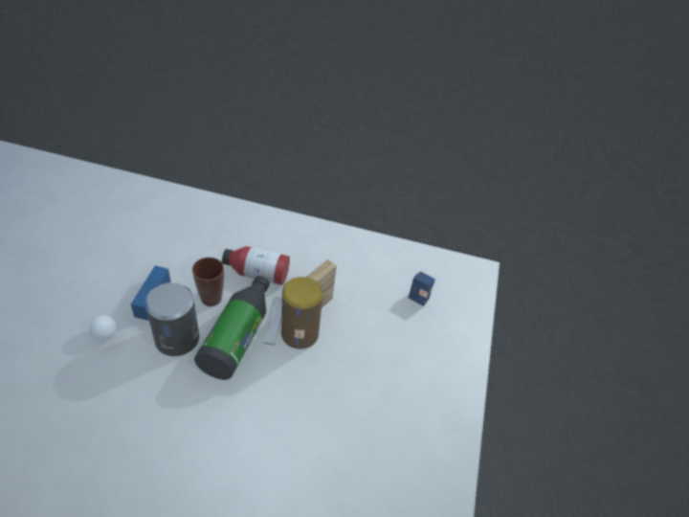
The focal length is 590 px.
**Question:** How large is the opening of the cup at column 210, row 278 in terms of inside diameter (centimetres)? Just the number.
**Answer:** 5.1

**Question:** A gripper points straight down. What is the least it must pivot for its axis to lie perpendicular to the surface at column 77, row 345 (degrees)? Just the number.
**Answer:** 0

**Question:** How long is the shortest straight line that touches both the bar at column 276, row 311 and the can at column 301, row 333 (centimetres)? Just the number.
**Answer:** 0.6

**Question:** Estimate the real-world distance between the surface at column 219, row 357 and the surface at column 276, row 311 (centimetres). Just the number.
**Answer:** 17.0

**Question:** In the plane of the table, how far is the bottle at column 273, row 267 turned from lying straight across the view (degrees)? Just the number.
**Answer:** 13

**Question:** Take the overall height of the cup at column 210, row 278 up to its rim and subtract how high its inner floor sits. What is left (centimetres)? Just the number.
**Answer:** 8.0

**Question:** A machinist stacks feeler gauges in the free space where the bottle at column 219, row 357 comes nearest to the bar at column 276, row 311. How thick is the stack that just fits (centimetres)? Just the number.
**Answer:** 1.3

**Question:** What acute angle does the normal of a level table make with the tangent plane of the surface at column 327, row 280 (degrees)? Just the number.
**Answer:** 1

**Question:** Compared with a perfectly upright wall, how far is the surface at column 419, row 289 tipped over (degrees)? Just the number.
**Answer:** 0

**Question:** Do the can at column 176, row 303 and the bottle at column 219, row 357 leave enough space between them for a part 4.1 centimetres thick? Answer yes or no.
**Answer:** no

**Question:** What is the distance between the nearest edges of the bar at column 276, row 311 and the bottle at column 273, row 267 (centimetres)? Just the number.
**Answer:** 2.4

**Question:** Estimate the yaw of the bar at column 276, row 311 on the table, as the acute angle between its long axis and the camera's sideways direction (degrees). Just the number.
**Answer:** 83

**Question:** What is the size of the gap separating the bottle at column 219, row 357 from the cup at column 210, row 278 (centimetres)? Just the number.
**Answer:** 2.4

